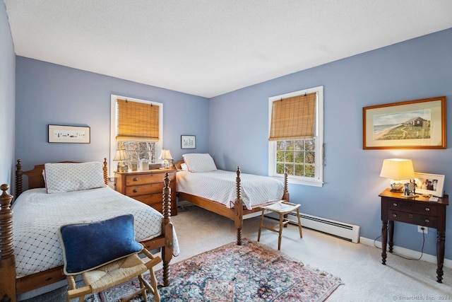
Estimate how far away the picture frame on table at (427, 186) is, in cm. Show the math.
Opposite edges: (414, 179), (444, 179)
True size ≈ 33.5 cm
Size in pixels = 444 − 414 = 30 px
Focal length ≈ 220 px
Distance from the camera = focal length × true size / size in pixels = 220 × 33.5 / 30 = 245.7 cm
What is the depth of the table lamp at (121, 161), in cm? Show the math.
Opposite edges: (119, 149), (121, 172)
True size ≈ 40.1 cm
Size in pixels = √((121 − 119)² + (172 − 149)²) = 23 px
Distance from the camera = focal length × true size / size in pixels = 220 × 40.1 / 23 = 383.6 cm
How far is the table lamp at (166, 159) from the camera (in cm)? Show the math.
Opposite edges: (164, 149), (169, 168)
True size ≈ 39.0 cm
Size in pixels = √((169 − 164)² + (168 − 149)²) = 20 px
Distance from the camera = focal length × true size / size in pixels = 220 × 39.0 / 20 = 429.0 cm
